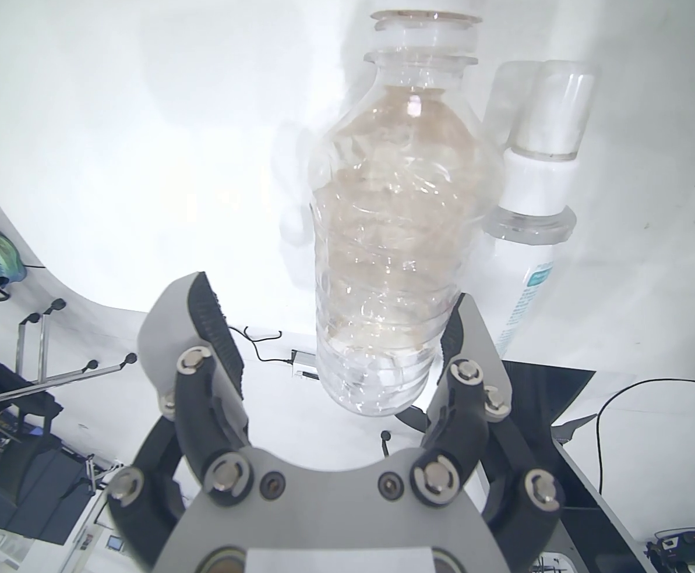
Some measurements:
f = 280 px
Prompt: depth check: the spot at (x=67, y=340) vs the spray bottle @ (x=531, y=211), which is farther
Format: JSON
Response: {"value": "spot at (x=67, y=340)"}

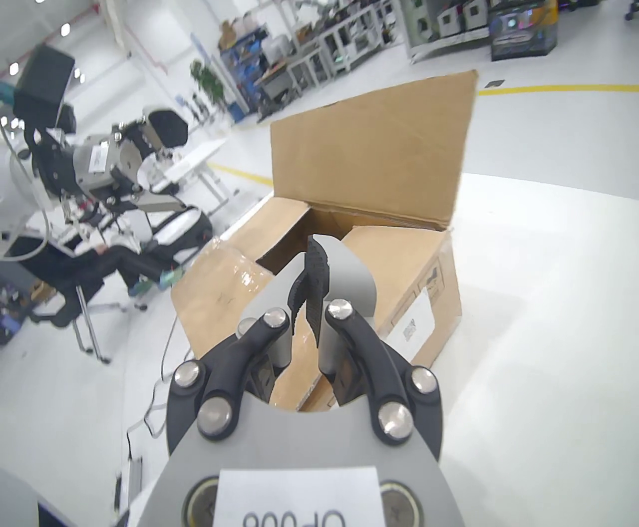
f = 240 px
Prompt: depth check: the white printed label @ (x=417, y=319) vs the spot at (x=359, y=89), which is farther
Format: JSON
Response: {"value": "spot at (x=359, y=89)"}

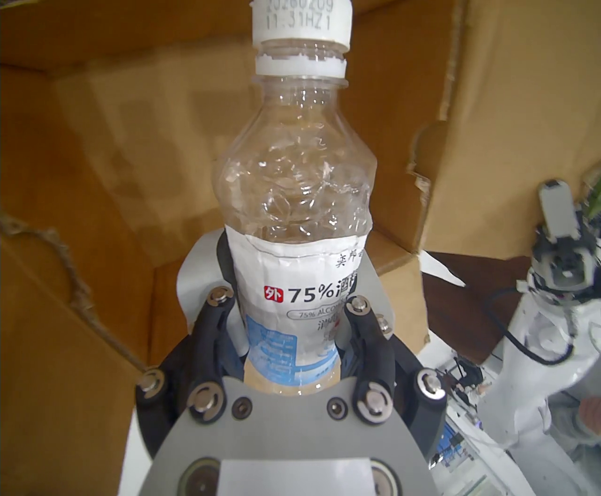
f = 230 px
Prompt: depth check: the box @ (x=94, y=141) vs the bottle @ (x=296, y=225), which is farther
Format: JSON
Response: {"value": "box"}

